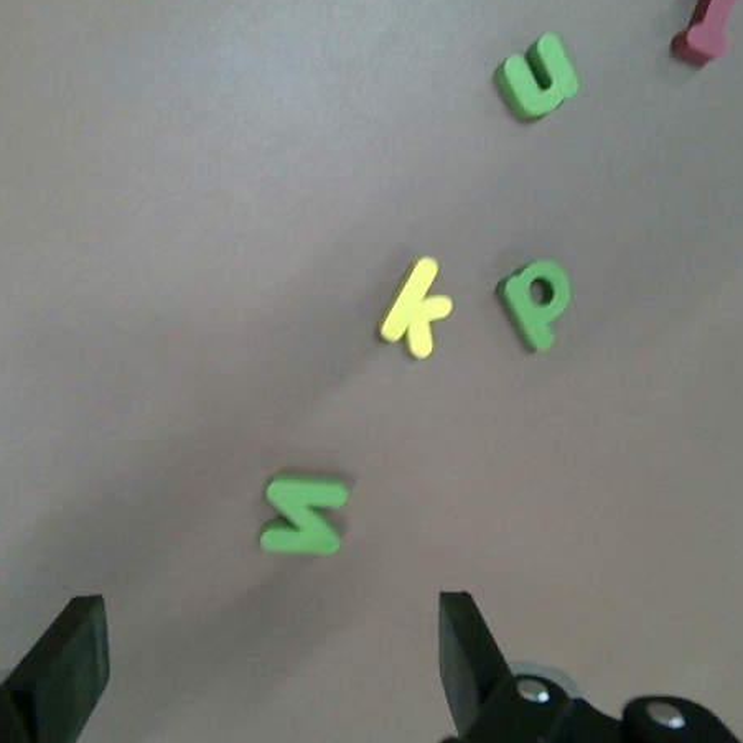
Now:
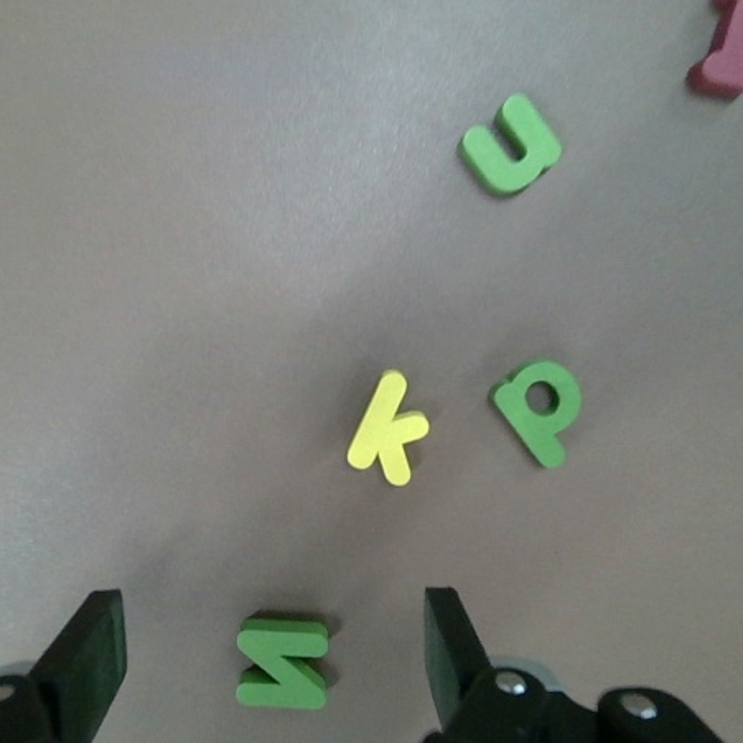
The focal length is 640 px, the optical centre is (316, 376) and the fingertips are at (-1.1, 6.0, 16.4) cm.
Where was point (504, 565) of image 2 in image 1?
[498, 434]
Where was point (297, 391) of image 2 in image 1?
[339, 268]
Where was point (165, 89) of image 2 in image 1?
out of view
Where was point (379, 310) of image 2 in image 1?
[416, 205]
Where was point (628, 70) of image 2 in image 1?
[631, 28]
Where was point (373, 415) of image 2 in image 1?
[406, 295]
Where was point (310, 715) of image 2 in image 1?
[324, 559]
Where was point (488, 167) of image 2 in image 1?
[521, 91]
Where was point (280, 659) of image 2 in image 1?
[303, 509]
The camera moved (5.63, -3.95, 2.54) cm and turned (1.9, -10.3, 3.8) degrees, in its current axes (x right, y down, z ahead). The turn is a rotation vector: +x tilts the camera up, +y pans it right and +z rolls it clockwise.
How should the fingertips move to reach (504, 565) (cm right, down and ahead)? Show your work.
Same point in image 1: (498, 434)
Lens distortion: small
With the camera's turn undone = (498, 434) rotated by (-1.9, 10.3, -3.8) degrees = (636, 443)
Parallax in x = 636 - 504 = 132 px
Pixels from centre = 636 - 316 = 320 px
Depth = (focal length · move right - pixels from centre · move ahead) / parallax = (640 · 5.63 - 320 · 2.54) / 132 = (3603.2 - 812.8) / 132 = 2790.4 / 132 = 21.1 cm
Right of the camera = (x - centre x) · depth / focal length = (504 - 316) · 21.1 / 640 = 6.2 cm
Down from the camera = (y - centre y) · depth / focal length = (565 - 376) · 21.1 / 640 = 6.2 cm
From the fingertips = (right, down, depth) - fingertips = (6.2, 6.2, 21.1) - (-1.1, 6.0, 16.4) = (7.3, 0.2, 4.7) cm
Between the fingers? no
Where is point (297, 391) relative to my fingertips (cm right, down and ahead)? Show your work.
Same point in image 1: (339, 268)
Lens distortion: small
With the camera's turn undone = (339, 268) rotated by (-1.9, 10.3, -3.8) degrees = (449, 282)
Parallax in x = 449 - 297 = 152 px
Pixels from centre = 449 - 316 = 133 px
Depth = (focal length · move right - pixels from centre · move ahead) / parallax = (640 · 5.63 - 133 · 2.54) / 152 = (3603.2 - 337.82) / 152 = 3265.38 / 152 = 21.5 cm
Right of the camera = (x - centre x) · depth / focal length = (297 - 316) · 21.5 / 640 = -0.6 cm
Down from the camera = (y - centre y) · depth / focal length = (391 - 376) · 21.5 / 640 = 0.5 cm
From the fingertips = (right, down, depth) - fingertips = (-0.6, 0.5, 21.5) - (-1.1, 6.0, 16.4) = (0.5, -5.5, 5.1) cm
Between the fingers? no
